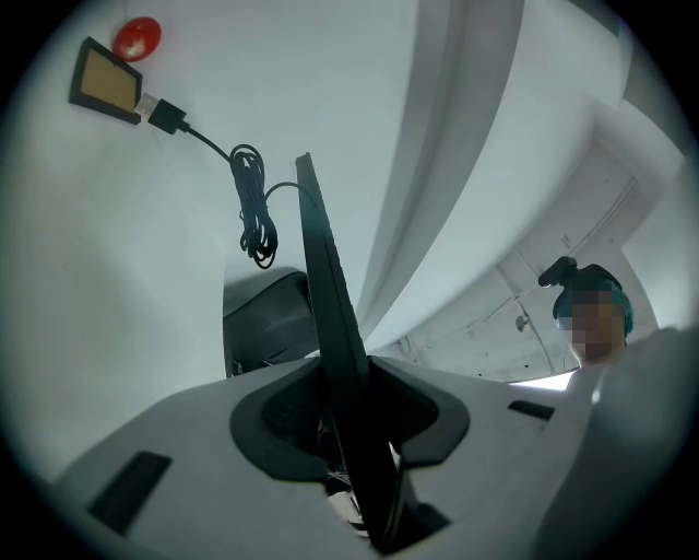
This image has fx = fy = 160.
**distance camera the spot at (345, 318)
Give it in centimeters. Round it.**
about 10 centimeters

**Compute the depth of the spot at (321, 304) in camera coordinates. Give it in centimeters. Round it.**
about 10 centimeters

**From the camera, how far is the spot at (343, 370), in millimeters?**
about 88 millimeters

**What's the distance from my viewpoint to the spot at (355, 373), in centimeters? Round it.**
about 9 centimeters

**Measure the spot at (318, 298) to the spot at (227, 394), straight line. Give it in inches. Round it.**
about 3 inches

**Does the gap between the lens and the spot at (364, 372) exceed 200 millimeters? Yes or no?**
no

